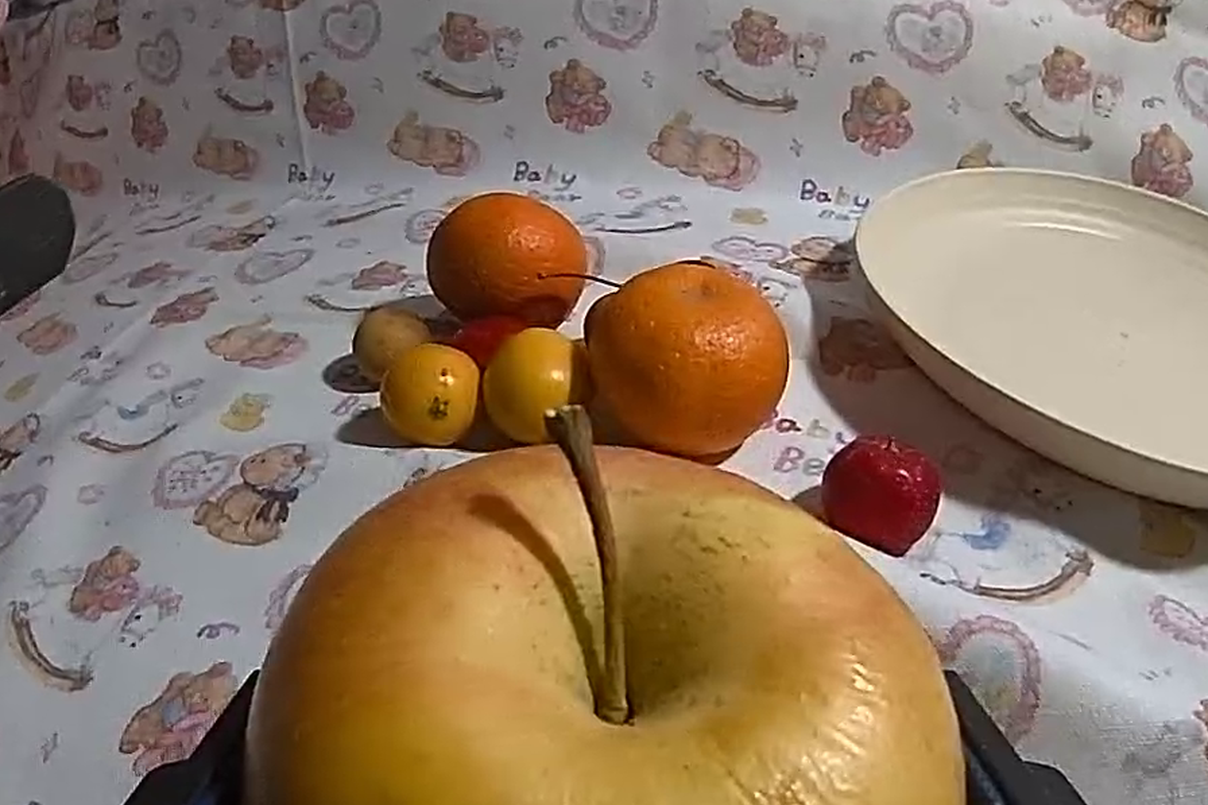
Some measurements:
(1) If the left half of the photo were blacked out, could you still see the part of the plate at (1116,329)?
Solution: yes
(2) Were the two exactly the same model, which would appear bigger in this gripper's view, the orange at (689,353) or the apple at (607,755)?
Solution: the apple
